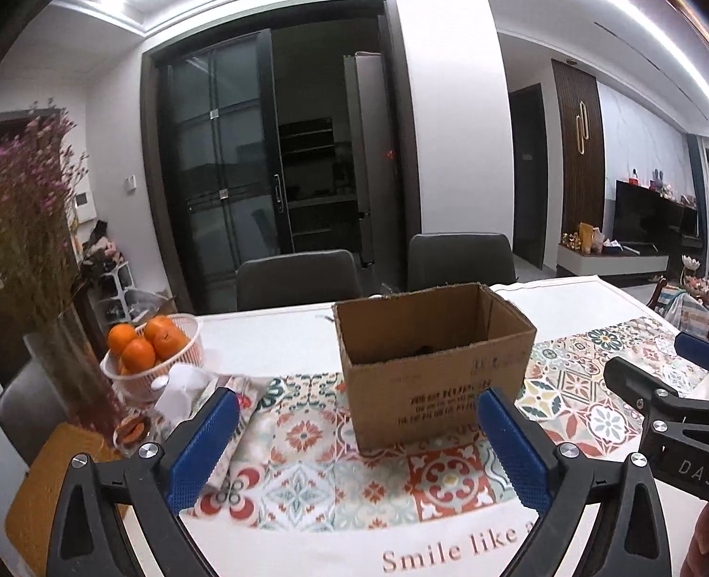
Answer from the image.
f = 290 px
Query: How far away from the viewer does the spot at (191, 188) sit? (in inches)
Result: About 58.6 in
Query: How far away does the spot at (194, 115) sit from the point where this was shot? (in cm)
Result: About 131.5 cm
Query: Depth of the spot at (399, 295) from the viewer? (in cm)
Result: About 41.3 cm
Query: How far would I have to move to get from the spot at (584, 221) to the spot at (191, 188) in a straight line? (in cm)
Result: About 346.4 cm
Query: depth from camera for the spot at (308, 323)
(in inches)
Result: About 26.9 in
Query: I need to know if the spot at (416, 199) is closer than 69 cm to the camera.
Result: Nope
